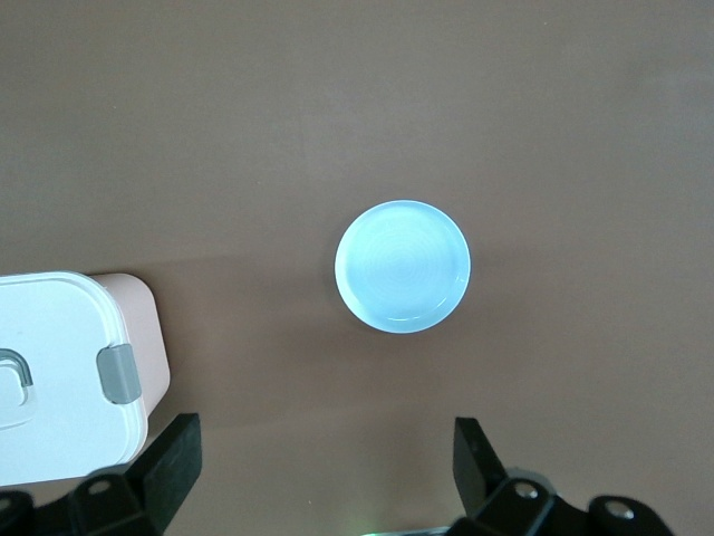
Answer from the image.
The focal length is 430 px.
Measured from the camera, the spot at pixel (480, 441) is 12.8 cm away.
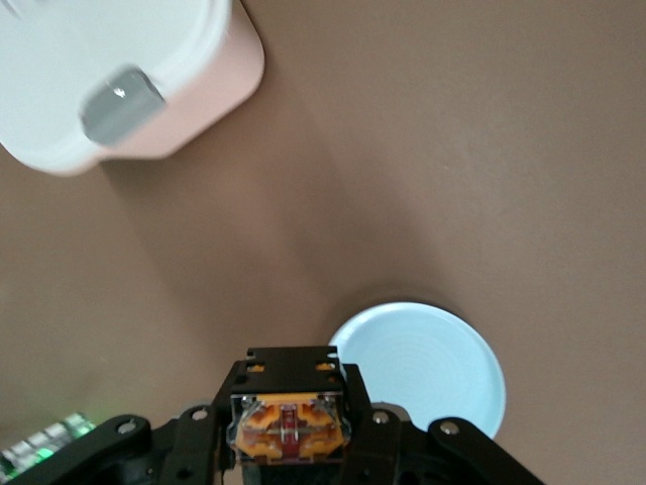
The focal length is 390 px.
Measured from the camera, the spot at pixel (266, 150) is 42.2 cm away.
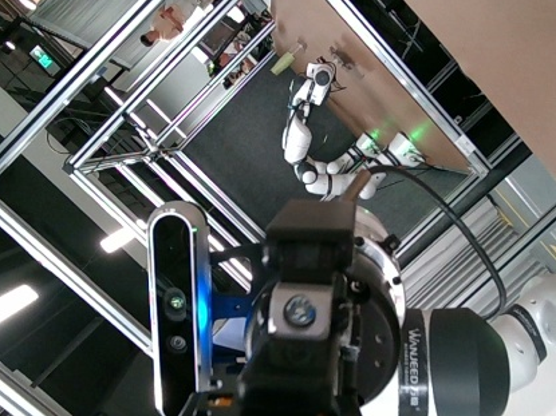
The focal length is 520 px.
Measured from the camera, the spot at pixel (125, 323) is 146.4 cm away.
